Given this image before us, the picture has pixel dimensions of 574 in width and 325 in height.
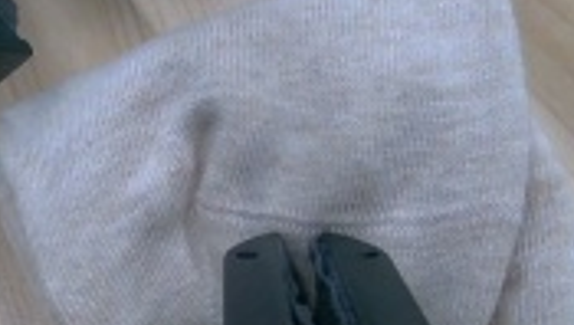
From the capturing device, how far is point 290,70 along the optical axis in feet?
0.312

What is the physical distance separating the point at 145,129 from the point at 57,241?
0.019m

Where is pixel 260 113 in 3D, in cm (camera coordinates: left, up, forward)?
(0.4, 0.6, 9.4)

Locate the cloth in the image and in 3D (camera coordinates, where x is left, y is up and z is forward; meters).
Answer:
(300, 132), at (-0.002, 0.004, 0.093)

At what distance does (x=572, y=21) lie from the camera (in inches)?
6.53

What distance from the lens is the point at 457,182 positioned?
0.091 metres

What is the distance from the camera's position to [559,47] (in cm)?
16.1

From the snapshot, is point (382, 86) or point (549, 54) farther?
point (549, 54)

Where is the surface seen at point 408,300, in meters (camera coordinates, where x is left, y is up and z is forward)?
(-0.013, -0.015, 0.076)

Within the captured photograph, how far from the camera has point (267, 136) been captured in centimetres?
9.4

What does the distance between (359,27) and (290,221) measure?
27 mm

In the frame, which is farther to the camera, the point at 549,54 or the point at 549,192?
the point at 549,54

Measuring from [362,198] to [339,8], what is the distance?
25mm

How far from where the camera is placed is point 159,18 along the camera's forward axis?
0.155 metres

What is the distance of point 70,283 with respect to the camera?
0.092 m

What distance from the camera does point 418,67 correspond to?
94 mm
